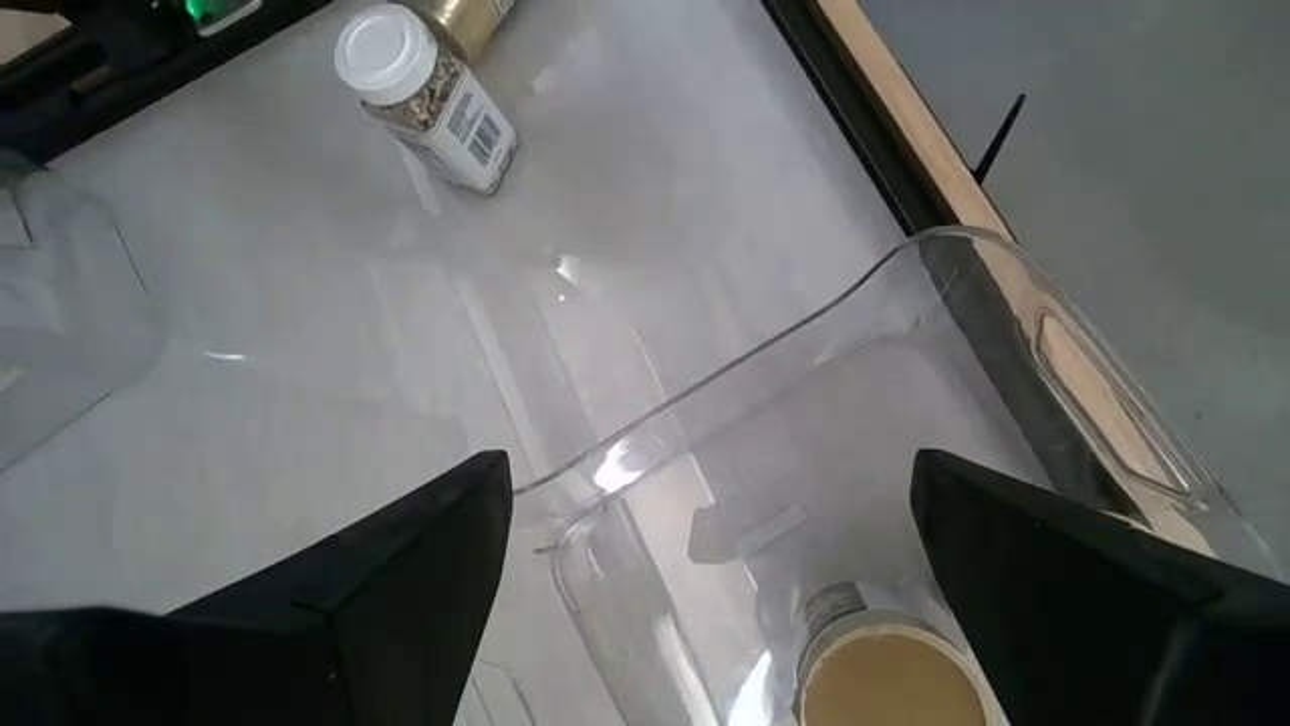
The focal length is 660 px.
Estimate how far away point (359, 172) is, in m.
0.419
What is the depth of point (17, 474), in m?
0.421
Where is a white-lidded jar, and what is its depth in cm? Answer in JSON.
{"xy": [424, 99], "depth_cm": 30.9}
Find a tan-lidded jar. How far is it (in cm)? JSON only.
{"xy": [887, 676], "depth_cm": 20.5}
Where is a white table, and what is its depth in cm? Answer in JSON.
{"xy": [605, 240], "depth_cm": 37.7}
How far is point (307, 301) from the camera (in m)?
0.407
